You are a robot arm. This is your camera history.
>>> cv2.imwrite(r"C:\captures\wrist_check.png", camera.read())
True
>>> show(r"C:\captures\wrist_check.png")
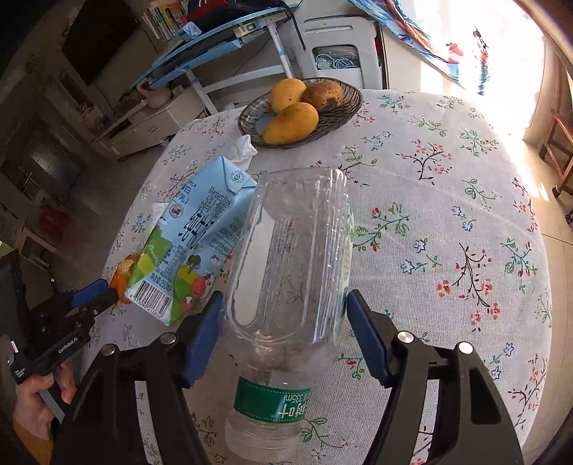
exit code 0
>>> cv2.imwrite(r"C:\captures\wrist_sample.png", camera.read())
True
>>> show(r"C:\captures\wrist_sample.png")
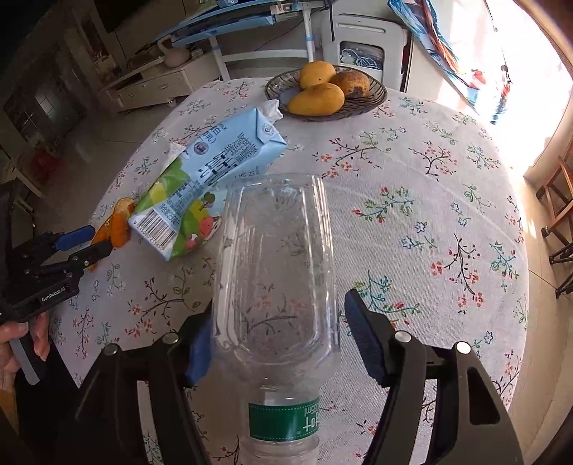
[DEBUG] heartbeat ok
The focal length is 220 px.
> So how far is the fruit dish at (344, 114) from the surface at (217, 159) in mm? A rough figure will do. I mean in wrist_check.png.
About 135 mm apart.
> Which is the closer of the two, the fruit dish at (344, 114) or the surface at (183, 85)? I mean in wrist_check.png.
The fruit dish at (344, 114).
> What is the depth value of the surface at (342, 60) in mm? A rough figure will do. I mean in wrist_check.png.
That's 676 mm.
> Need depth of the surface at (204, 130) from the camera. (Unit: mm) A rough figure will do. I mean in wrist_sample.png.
Depth: 235 mm.
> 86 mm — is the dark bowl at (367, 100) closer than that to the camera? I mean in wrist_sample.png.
No
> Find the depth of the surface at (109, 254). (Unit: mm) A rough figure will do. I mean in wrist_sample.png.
The depth is 174 mm.
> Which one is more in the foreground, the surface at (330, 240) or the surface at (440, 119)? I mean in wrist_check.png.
The surface at (330, 240), I think.
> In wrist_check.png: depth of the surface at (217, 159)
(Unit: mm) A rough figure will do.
Around 144 mm.
